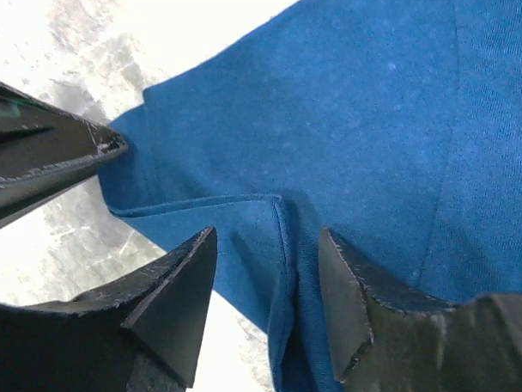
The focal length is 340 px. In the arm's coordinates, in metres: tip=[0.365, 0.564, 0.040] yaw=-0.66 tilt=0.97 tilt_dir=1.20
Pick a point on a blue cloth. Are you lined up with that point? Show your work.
Blue cloth: at (377, 115)
Going straight down, the gripper lands at: (271, 234)
Offset right in the picture: about 0.046 m
Offset up in the picture: about 0.051 m
Picture right, in the arm's axes = (cos(yaw), sin(yaw)) = (cos(-0.66), sin(-0.66)) = (0.790, -0.613)
Picture up, in the arm's axes = (-sin(yaw), cos(yaw)) = (0.613, 0.790)
Move = offset right * picture right + offset up * picture up = 0.046 * (0.790, -0.613) + 0.051 * (0.613, 0.790) = (0.068, 0.012) m
New position = tip + move = (0.365, 0.564) + (0.068, 0.012) = (0.433, 0.576) m
Length of the move = sqrt(0.068^2 + 0.012^2) = 0.069 m
Lined up (within 0.02 m)? 0.069 >= 0.02, so no
